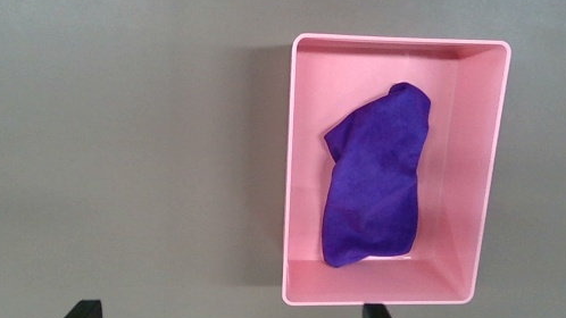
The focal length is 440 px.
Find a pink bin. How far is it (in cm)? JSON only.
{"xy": [340, 72], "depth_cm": 56.9}
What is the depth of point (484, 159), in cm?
51.5
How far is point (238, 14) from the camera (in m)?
0.547
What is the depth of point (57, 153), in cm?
57.5
